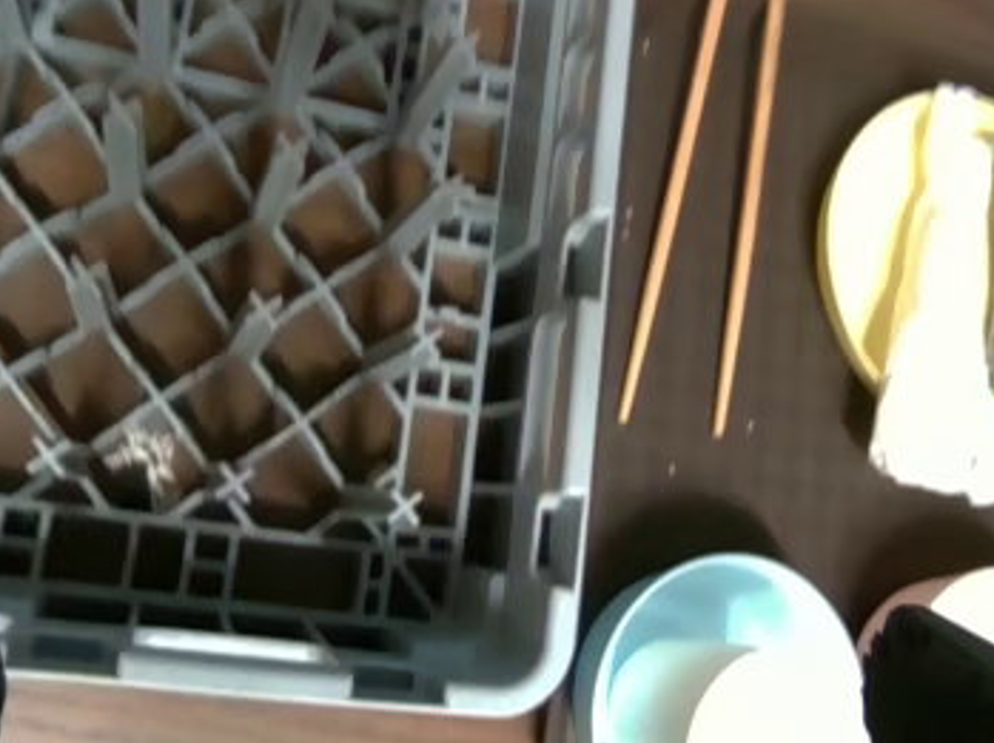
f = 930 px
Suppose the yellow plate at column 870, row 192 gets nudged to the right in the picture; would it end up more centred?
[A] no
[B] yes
[A] no

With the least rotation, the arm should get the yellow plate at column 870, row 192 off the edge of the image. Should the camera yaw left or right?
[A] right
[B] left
[B] left

